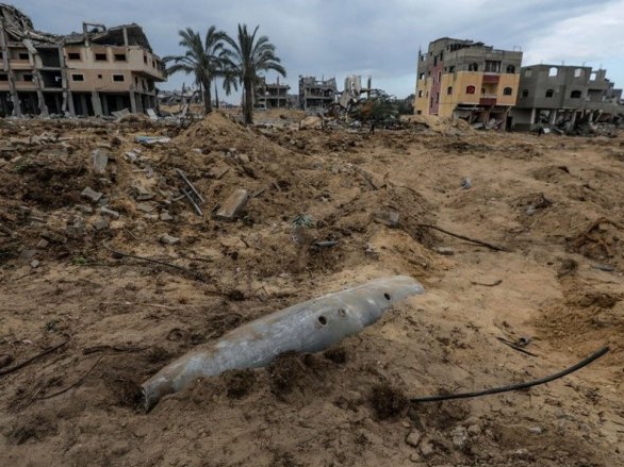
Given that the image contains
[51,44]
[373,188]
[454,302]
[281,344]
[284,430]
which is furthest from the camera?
[51,44]

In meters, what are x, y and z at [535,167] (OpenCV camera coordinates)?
(9.40, -2.79, 16.02)

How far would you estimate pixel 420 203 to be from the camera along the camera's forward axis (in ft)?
37.9

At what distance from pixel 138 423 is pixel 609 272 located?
829 centimetres

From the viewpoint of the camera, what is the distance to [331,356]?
4.00 metres

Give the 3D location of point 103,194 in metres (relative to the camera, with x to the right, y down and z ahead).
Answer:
(-4.46, -0.85, 8.24)

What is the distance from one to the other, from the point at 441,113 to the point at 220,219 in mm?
36220

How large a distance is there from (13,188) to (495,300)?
912 centimetres

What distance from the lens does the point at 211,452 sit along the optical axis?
2.83 metres

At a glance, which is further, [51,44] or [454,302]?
[51,44]

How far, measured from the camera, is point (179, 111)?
43.8 meters

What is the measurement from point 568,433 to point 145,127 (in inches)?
717

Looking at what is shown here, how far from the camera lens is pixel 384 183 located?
12520 millimetres

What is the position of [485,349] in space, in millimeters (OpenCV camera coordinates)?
(2047, 1370, 4530)

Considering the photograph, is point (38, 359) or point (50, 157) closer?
point (38, 359)

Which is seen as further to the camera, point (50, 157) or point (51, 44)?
point (51, 44)

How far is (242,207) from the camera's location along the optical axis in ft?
28.5

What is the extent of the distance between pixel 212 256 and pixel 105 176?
3.84 metres

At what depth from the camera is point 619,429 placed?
3286 millimetres

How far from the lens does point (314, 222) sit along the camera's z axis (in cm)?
839

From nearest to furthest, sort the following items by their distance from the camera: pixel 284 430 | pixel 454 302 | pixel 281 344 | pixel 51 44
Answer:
pixel 284 430 < pixel 281 344 < pixel 454 302 < pixel 51 44

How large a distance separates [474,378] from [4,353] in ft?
16.2

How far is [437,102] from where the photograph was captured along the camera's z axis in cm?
4041
